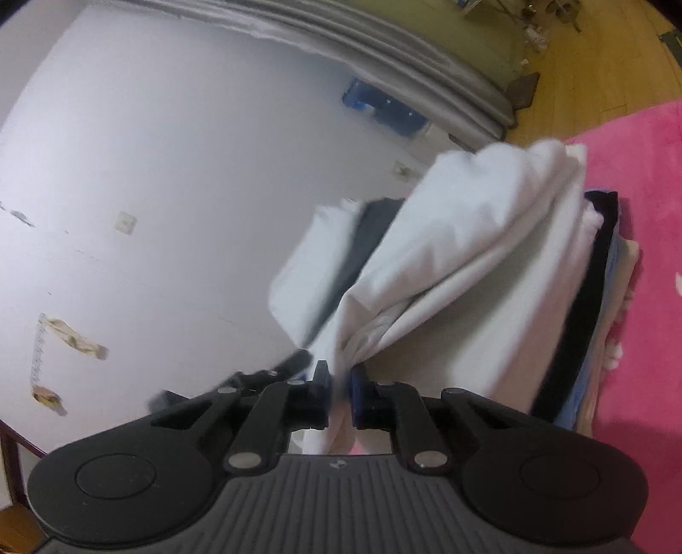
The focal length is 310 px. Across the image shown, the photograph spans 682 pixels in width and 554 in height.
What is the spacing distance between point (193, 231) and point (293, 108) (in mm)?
700

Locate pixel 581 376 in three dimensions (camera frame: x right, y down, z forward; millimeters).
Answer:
(184, 64, 182)

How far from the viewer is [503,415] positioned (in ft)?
0.232

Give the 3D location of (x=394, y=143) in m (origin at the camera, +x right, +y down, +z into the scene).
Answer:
(0.257, -0.704, 1.363)

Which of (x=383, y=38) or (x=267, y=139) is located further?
(x=267, y=139)

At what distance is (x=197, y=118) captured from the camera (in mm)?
1141

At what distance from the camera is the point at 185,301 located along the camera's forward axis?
128.9 centimetres

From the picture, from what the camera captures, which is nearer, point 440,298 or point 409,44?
point 440,298

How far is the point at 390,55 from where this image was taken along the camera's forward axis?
1006 millimetres

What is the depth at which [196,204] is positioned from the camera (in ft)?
4.011

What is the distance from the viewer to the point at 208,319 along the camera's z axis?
132.8cm

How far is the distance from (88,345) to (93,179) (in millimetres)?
803

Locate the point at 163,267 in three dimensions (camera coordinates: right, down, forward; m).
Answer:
(-0.777, -0.110, 1.238)

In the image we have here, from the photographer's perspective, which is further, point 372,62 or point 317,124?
point 317,124

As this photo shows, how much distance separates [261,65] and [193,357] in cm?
139.6

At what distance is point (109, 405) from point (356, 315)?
1.772m

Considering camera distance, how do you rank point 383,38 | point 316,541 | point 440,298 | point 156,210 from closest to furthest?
point 316,541 → point 440,298 → point 383,38 → point 156,210

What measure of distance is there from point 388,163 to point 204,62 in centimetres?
101.1

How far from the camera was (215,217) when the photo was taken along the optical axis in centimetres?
125.3

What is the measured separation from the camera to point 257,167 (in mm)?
1250

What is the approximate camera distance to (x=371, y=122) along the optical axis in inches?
51.78

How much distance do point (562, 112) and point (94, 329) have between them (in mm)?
2303

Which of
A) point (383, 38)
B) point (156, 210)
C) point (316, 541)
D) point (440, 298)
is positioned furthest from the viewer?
point (156, 210)
